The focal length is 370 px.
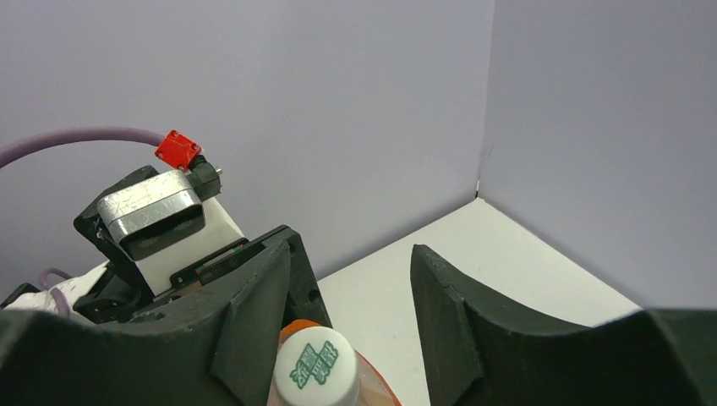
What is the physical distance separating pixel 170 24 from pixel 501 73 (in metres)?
0.66

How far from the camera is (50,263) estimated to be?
22.04 inches

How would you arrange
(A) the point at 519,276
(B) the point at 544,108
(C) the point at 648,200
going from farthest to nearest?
1. (A) the point at 519,276
2. (B) the point at 544,108
3. (C) the point at 648,200

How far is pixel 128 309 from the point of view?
11.43 inches

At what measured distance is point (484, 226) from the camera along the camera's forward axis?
96.3 cm

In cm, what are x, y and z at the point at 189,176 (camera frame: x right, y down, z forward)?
(-8.7, -1.4, 19.2)

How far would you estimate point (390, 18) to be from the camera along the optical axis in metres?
0.64

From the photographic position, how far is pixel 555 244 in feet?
2.87

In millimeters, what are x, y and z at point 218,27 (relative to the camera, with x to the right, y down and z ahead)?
(-194, -248, 516)

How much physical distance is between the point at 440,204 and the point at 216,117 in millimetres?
633

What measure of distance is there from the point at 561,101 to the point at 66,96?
2.682ft

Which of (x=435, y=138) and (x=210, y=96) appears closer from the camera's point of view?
(x=210, y=96)

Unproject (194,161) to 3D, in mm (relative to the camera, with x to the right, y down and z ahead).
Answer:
(-89, -22, 201)

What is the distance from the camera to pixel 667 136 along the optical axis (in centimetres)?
57.8

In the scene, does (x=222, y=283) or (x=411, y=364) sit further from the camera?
(x=411, y=364)

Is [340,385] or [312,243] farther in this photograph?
[312,243]

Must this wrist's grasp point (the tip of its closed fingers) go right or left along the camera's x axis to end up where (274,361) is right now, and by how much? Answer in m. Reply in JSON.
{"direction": "left", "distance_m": 0.025}

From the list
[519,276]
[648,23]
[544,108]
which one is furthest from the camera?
[519,276]

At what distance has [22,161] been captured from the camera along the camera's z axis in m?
0.48

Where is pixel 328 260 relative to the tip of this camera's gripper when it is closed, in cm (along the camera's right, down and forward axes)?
(-6.2, 12.1, 73.1)

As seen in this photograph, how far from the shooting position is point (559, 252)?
87.0 centimetres

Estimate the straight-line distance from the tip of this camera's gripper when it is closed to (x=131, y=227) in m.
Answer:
0.10

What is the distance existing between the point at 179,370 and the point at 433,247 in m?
0.90

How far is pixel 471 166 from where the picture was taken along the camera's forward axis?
0.98 metres

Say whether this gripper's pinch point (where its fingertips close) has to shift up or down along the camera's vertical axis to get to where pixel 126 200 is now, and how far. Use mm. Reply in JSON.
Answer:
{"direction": "up", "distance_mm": 19}

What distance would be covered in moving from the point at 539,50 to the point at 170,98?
2.197 ft

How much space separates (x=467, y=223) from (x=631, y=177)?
1.290ft
